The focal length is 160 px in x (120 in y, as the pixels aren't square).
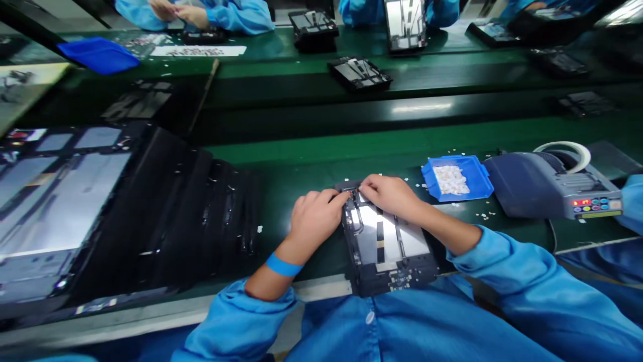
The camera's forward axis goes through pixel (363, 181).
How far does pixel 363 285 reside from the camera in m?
0.287

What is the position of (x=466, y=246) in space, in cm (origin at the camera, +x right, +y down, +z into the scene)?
(16.5, 13.8, 25.5)

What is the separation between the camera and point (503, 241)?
0.242m

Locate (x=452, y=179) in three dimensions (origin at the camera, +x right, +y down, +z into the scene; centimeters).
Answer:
(23.7, -0.7, 42.2)

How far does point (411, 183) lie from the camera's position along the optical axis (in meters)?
0.421

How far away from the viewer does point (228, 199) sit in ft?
0.959

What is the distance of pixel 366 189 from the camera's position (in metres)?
0.321

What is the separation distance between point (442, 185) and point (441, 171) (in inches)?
1.99

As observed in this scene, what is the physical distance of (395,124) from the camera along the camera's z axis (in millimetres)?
651

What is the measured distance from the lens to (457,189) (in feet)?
1.366

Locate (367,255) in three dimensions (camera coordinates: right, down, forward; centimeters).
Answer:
(0.8, 18.4, 30.1)

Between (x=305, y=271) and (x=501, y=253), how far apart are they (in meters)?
0.346

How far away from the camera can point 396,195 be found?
0.278m

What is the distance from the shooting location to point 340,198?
308mm
